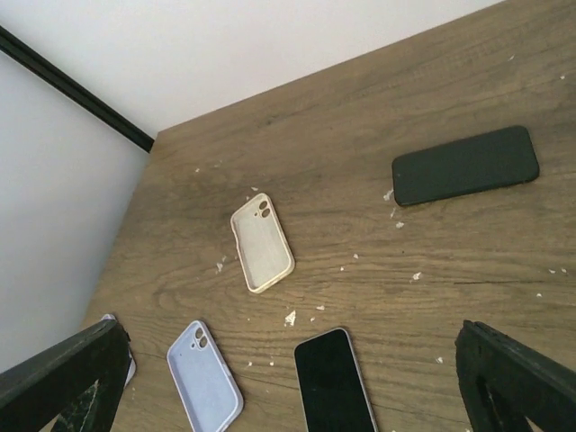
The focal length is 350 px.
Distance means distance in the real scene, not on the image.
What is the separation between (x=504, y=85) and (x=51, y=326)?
2.915 feet

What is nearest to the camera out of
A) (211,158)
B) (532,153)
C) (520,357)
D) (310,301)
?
(520,357)

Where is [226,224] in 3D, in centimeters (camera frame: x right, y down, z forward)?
(-10.0, 1.4, 58.8)

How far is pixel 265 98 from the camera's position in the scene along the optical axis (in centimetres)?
69.7

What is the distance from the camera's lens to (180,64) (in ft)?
2.246

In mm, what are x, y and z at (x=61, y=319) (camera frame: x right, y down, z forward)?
(-471, 216, 729)

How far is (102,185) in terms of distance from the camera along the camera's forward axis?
2.729 ft

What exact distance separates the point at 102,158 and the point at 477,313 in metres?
0.837

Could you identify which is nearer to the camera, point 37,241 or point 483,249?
point 483,249

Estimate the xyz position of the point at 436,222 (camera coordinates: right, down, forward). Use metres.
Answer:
(0.168, 0.008, 0.391)

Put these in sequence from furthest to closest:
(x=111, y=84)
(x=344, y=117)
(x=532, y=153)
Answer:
1. (x=111, y=84)
2. (x=344, y=117)
3. (x=532, y=153)

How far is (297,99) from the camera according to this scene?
63.8 cm

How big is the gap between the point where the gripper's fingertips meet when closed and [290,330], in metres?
0.352

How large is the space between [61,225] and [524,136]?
83.7 cm

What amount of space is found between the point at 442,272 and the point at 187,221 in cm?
45.3

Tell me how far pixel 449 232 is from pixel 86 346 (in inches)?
14.69

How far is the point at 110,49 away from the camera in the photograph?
675mm

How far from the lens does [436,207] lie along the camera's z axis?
0.399 m

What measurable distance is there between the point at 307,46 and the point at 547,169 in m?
0.417

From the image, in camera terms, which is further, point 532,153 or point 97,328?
point 532,153

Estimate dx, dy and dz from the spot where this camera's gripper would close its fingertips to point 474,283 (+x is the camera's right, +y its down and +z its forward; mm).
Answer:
(184, 32, 247)

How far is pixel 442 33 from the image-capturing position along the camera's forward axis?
1.691ft

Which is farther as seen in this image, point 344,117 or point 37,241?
point 37,241

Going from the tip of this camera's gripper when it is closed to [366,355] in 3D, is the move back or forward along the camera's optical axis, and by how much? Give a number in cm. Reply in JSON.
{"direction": "forward", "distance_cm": 27.3}

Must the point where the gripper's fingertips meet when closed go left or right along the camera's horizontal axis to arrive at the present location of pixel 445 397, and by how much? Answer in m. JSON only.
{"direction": "right", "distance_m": 0.142}

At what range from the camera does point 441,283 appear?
0.359 metres

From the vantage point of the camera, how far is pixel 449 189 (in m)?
0.392
